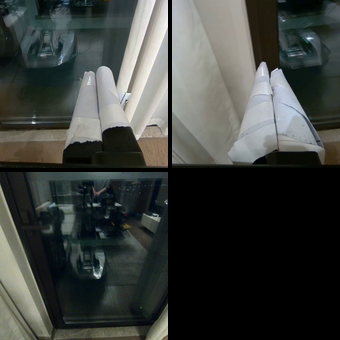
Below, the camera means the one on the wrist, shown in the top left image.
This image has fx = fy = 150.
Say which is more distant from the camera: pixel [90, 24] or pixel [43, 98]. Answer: Between pixel [43, 98] and pixel [90, 24], the one that lies farther from the camera is pixel [43, 98].
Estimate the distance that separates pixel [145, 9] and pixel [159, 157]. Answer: Taking depth into account, pixel [145, 9] and pixel [159, 157] are 83 cm apart.
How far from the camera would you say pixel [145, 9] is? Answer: From the lens, pixel [145, 9] is about 37 cm away.
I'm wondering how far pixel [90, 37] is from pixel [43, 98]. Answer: The real-world distance between pixel [43, 98] and pixel [90, 37] is approximately 45 cm.
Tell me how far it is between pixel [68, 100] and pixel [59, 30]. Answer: Going straight from pixel [68, 100] to pixel [59, 30] covers 42 cm.
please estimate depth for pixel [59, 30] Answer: The distance between the camera and pixel [59, 30] comes out to 58 cm.
